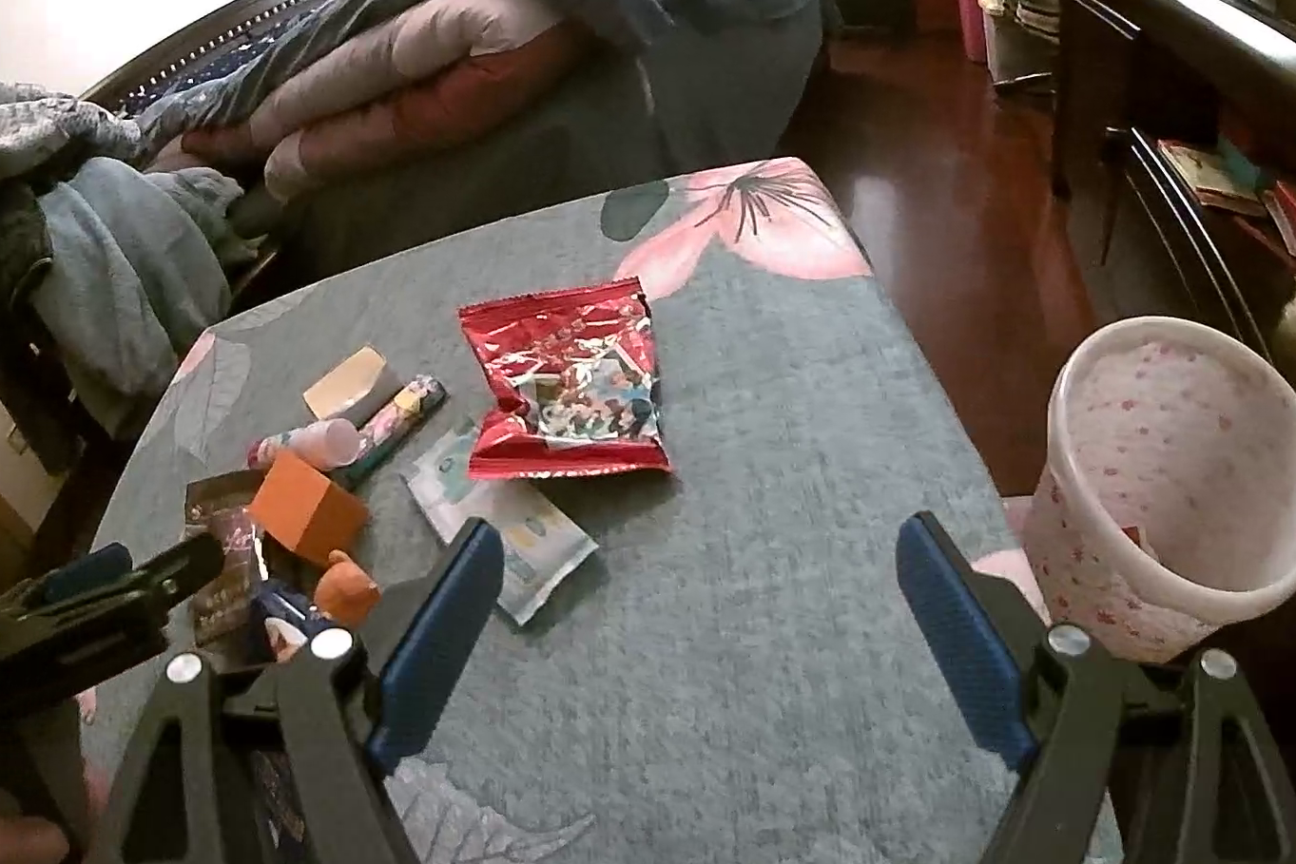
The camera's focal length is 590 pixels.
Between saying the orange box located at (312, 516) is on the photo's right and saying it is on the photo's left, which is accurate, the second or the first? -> the second
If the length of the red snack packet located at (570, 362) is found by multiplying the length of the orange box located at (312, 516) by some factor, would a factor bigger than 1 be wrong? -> no
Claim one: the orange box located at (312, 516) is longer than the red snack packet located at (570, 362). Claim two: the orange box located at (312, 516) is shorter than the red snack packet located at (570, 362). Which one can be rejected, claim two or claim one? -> claim one
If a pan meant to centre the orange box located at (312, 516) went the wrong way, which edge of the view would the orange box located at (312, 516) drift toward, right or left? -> left
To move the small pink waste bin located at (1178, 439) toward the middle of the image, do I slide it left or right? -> left
